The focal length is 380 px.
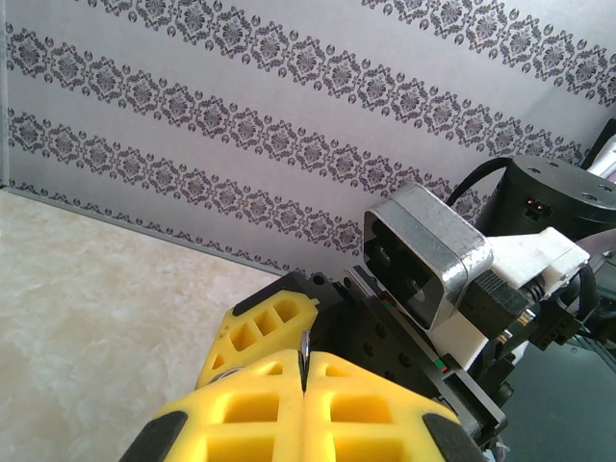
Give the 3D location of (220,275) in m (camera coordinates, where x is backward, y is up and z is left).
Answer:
(-0.617, -0.068, 0.131)

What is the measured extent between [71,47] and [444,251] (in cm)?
68.9

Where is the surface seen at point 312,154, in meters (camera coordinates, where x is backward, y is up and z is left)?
(-0.659, 0.138, -0.019)

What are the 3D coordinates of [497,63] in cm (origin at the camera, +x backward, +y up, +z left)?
(-58.4, 26.7, -30.5)

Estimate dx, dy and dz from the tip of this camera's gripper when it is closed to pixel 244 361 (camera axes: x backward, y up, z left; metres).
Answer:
(-0.065, -0.019, 0.024)

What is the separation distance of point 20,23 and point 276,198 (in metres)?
0.480

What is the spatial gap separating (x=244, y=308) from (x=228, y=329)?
12 mm

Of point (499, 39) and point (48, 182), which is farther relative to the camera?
point (48, 182)

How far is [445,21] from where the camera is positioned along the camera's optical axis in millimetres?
559

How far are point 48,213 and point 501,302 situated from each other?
67.5cm

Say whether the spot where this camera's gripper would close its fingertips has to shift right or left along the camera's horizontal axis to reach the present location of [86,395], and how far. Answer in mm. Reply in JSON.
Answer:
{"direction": "left", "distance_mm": 218}

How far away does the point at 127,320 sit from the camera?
1.560ft

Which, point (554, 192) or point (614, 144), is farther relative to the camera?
point (614, 144)

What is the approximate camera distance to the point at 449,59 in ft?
1.914

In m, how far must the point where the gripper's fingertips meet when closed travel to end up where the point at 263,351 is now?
0.071

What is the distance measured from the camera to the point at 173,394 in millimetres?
412

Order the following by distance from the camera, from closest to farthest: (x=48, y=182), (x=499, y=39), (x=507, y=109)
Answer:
(x=499, y=39) → (x=507, y=109) → (x=48, y=182)

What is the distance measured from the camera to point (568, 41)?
569 millimetres

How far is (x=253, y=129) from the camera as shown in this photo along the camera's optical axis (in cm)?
64.2

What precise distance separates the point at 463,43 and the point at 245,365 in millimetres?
604

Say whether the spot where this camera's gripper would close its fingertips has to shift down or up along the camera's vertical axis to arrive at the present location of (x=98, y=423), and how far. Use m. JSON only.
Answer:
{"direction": "down", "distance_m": 0.148}

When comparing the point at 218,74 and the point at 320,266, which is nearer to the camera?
the point at 218,74

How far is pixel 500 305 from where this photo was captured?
0.389 ft

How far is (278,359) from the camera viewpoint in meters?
0.085

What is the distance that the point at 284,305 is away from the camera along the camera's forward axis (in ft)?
0.580

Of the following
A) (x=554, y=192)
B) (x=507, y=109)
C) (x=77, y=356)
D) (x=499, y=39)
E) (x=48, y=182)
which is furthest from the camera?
(x=48, y=182)

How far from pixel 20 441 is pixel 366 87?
0.610 m
